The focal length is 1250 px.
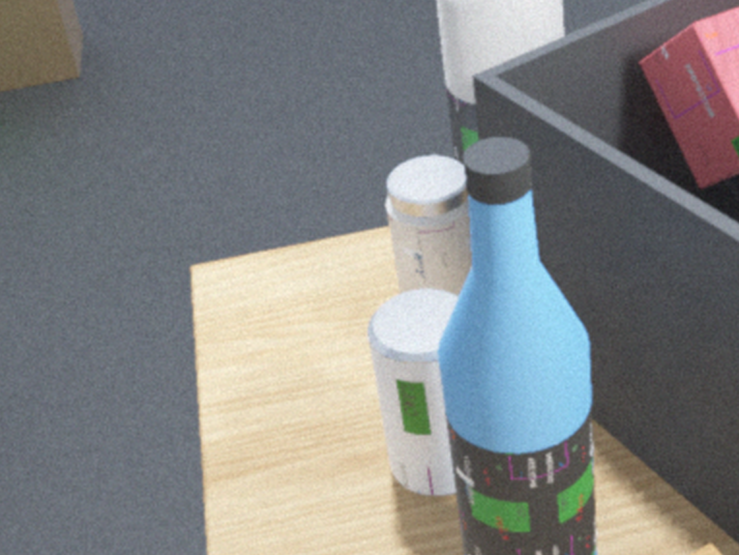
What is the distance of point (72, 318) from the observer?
2407 millimetres

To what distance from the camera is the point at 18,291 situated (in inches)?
98.36

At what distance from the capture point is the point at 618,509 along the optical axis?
774 mm

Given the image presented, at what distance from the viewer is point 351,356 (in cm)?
91.7

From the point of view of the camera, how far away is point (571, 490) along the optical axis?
64.6 centimetres

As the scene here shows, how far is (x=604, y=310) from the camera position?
75.9 centimetres

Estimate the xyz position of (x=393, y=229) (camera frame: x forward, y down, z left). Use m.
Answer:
(0.903, -0.035, -0.018)

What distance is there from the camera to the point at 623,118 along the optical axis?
0.856 meters

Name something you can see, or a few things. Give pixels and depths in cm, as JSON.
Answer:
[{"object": "can", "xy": [413, 387], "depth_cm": 74.1}, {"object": "bottle", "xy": [519, 414], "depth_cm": 60.3}, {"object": "jar", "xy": [430, 225], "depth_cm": 88.0}]

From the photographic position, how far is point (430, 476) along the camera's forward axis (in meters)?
0.787
